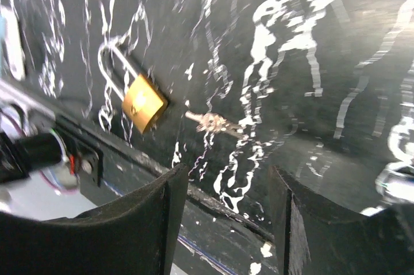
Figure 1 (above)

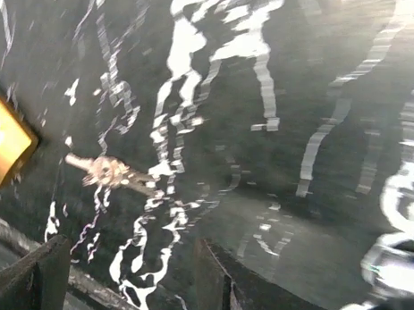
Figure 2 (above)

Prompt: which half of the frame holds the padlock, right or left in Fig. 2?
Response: left

